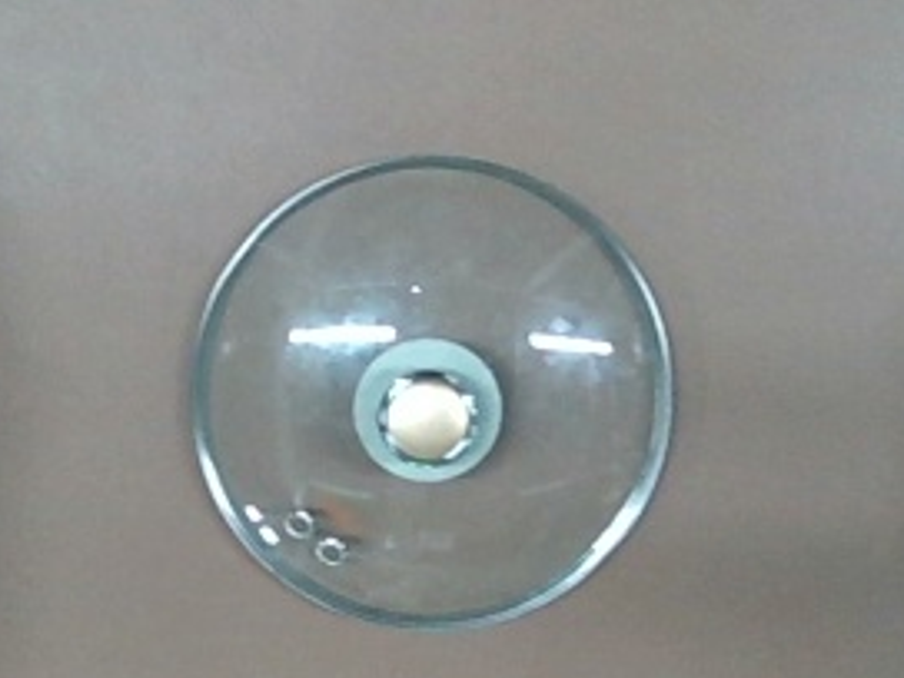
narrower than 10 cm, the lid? no
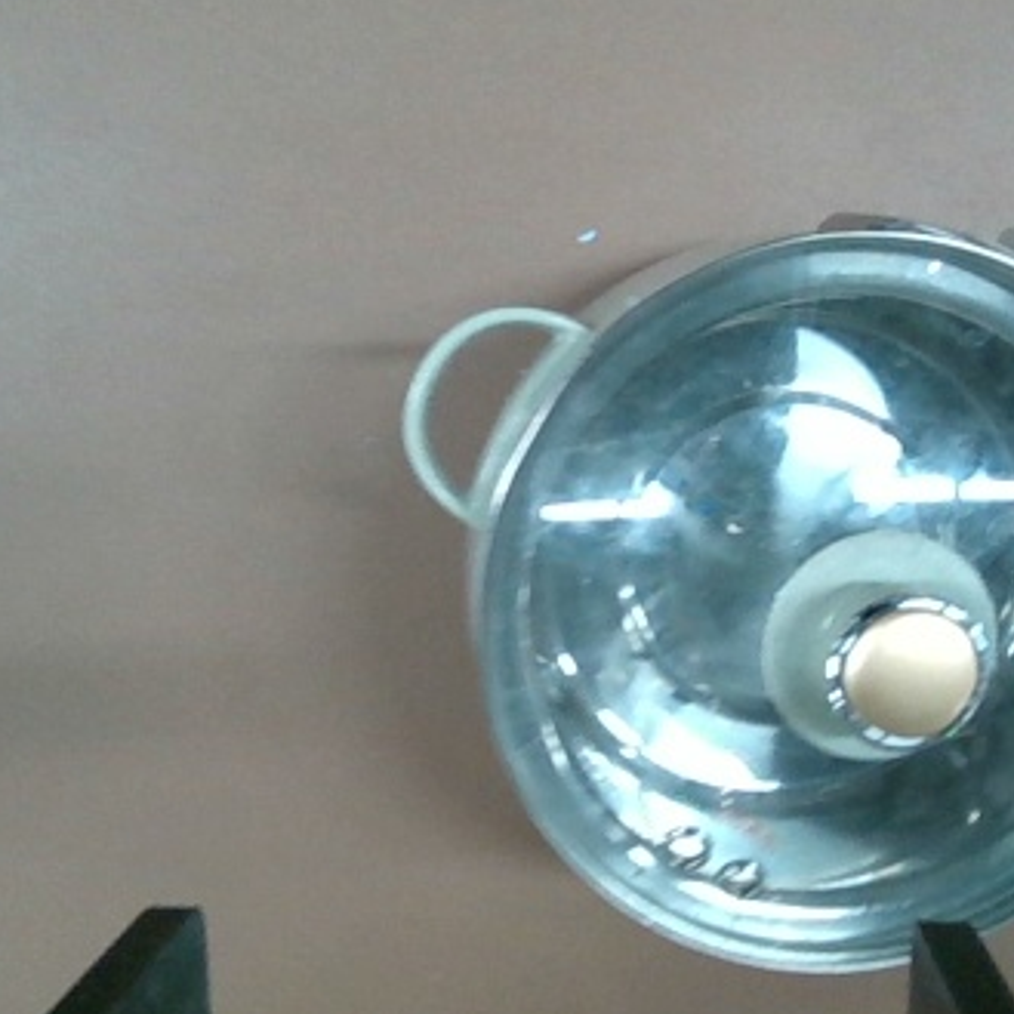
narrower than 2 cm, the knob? no
